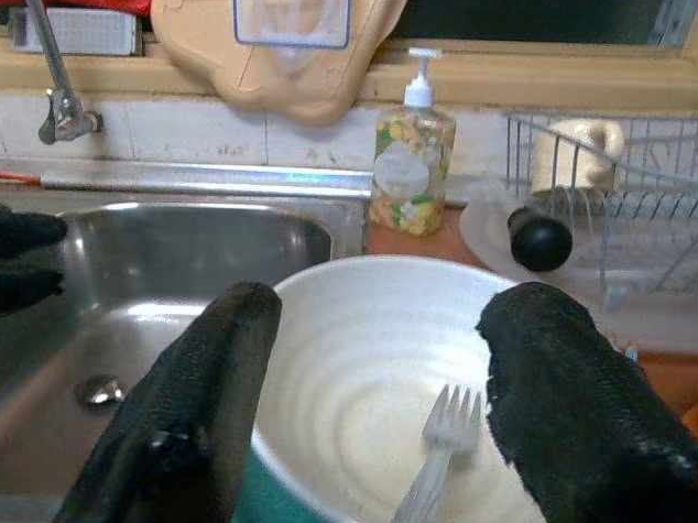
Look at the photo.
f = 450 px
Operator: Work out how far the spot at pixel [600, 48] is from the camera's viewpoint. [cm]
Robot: 55.5 centimetres
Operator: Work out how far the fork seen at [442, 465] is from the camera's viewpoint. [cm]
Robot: 19.7 centimetres
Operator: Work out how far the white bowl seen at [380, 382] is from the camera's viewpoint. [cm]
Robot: 23.3 centimetres
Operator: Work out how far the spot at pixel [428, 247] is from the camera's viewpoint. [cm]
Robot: 44.4 centimetres
